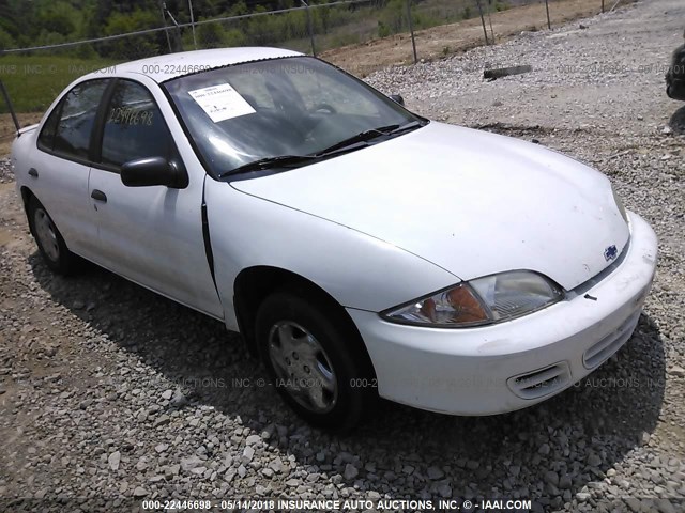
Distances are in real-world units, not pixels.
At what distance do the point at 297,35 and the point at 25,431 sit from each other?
1604 centimetres

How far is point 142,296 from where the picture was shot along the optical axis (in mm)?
4441

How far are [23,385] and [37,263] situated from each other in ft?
6.38

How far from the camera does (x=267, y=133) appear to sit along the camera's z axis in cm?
325

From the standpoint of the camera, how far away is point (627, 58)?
34.1 feet

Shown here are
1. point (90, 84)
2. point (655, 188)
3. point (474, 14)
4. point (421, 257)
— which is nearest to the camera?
point (421, 257)

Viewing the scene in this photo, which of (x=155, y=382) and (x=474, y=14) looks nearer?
(x=155, y=382)

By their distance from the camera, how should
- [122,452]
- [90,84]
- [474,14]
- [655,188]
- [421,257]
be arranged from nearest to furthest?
[421,257] → [122,452] → [90,84] → [655,188] → [474,14]

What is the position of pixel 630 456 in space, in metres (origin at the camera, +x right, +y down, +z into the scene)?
(1.17, 0.81, 2.54)

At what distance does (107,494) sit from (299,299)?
1.23 metres

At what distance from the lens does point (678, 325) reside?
3.33m

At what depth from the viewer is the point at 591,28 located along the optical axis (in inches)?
615

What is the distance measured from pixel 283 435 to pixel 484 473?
93 centimetres

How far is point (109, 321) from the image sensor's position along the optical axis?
13.8 feet

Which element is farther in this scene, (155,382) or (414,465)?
(155,382)

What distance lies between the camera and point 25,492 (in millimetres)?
2861

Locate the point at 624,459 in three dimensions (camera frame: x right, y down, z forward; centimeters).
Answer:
(114, 82, 253)

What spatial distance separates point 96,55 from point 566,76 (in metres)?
15.8

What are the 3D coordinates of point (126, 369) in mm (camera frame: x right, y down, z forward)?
(-1259, 659, 3664)

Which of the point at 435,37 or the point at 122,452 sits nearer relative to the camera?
the point at 122,452

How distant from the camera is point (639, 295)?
262 centimetres

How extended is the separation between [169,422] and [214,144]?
1420mm

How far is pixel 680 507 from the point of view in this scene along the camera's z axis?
232 cm
